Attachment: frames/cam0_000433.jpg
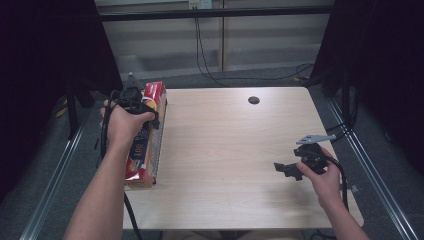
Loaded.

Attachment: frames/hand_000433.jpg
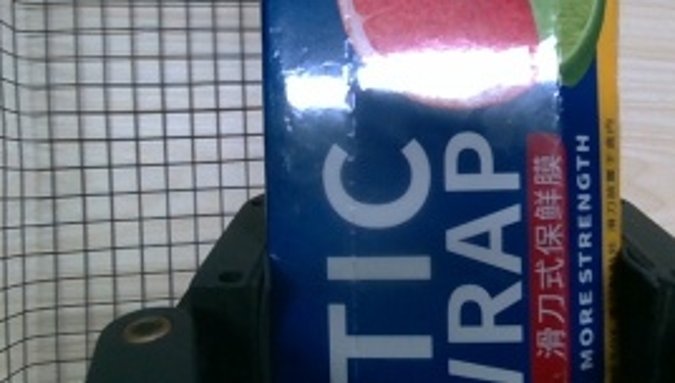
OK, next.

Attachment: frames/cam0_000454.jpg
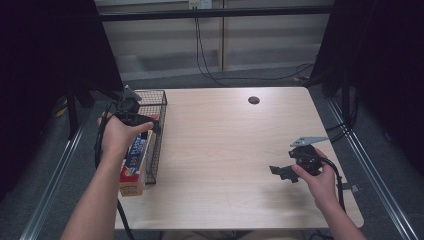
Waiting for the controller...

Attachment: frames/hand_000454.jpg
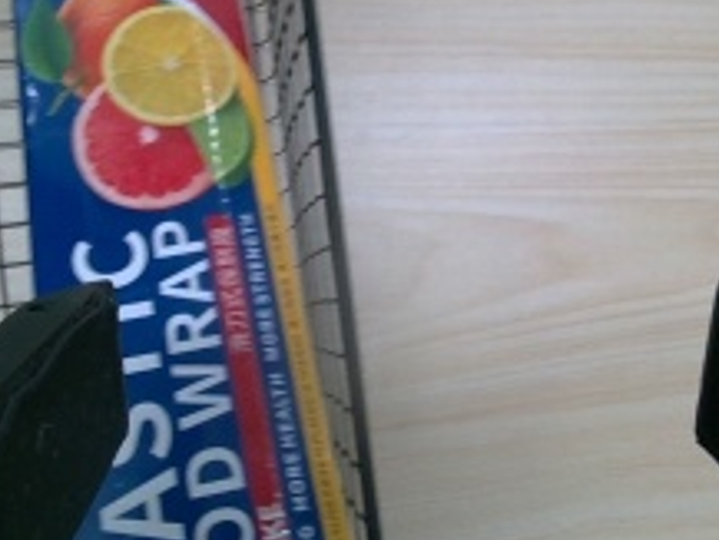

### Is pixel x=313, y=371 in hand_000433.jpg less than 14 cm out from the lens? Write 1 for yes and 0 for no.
1

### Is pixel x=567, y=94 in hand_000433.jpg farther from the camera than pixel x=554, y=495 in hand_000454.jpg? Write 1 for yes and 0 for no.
0

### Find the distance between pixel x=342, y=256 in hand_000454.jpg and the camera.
around 16.8 cm

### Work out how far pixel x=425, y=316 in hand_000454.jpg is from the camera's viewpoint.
around 25.6 cm

